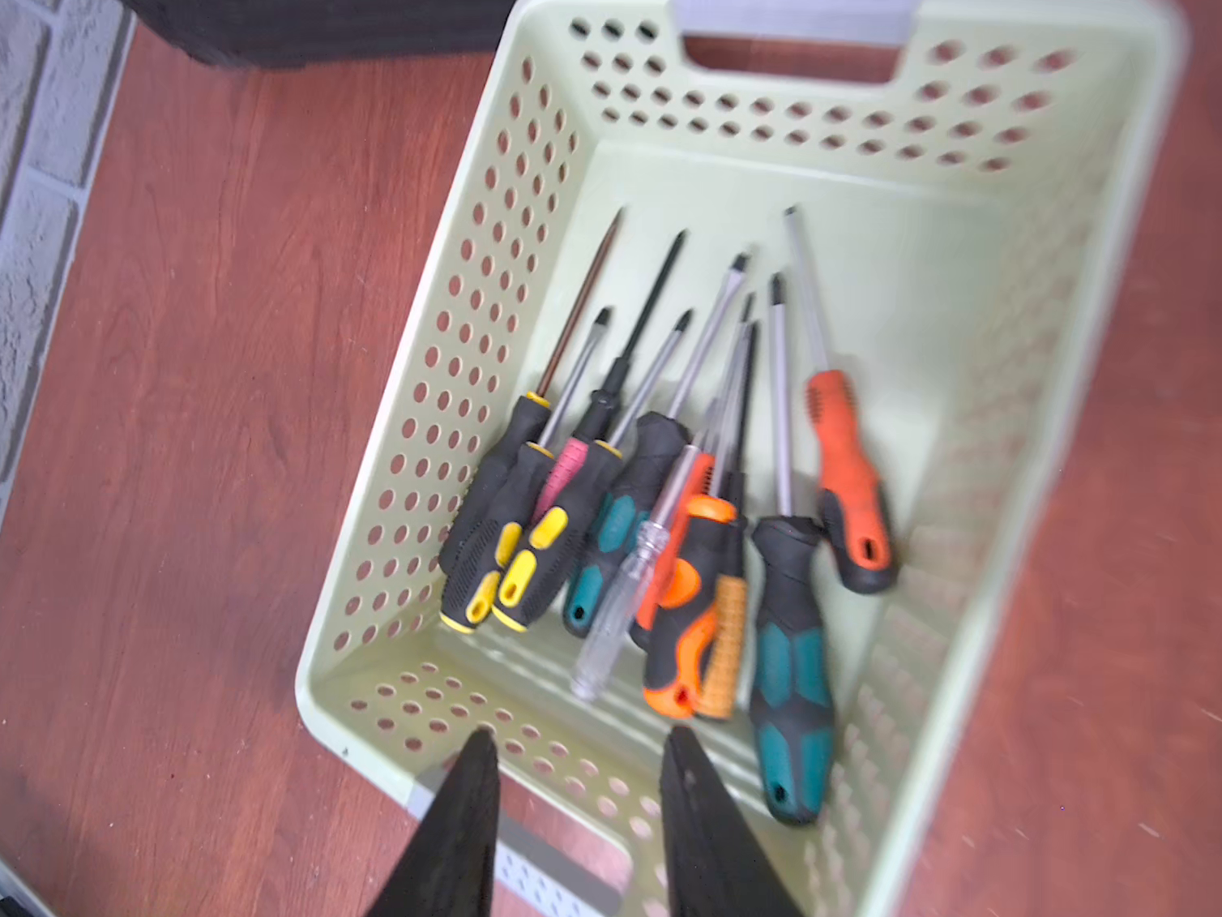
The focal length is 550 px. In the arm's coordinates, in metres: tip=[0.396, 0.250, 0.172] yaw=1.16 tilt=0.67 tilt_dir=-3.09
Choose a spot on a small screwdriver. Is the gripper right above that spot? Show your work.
Small screwdriver: at (489, 546)
Spot straight below the gripper: (697, 637)
Gap right in the picture ≈ -0.092 m
Gap up in the picture ≈ 0.031 m
Picture right, in the arm's axes = (cos(yaw), sin(yaw)) = (cos(1.16), sin(1.16)) = (0.399, 0.917)
Picture up, in the arm's axes = (-sin(yaw), cos(yaw)) = (-0.917, 0.399)
Move = gap right × picture right + gap up × picture up = -0.092 × (0.399, 0.917) + 0.031 × (-0.917, 0.399) = (-0.065, -0.072) m
Target = tip + move = (0.396, 0.250) + (-0.065, -0.072) = (0.331, 0.178) m
Distance to move = √((-0.065)² + (-0.072)²) = 0.097 m
Lined up (within 0.02 m)? 0.097 ≥ 0.02, so no
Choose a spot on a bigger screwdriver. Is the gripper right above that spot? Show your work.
Bigger screwdriver: at (662, 434)
Spot straight below the gripper: (697, 637)
Gap right in the picture ≈ -0.017 m
Gap up in the picture ≈ 0.078 m
Picture right, in the arm's axes = (cos(yaw), sin(yaw)) = (cos(1.16), sin(1.16)) = (0.399, 0.917)
Picture up, in the arm's axes = (-sin(yaw), cos(yaw)) = (-0.917, 0.399)
Move = gap right × picture right + gap up × picture up = -0.017 × (0.399, 0.917) + 0.078 × (-0.917, 0.399) = (-0.078, 0.016) m
Target = tip + move = (0.396, 0.250) + (-0.078, 0.016) = (0.318, 0.266) m
Distance to move = √((-0.078)² + 0.016²) = 0.080 m
Lined up (within 0.02 m)? 0.080 ≥ 0.02, so no
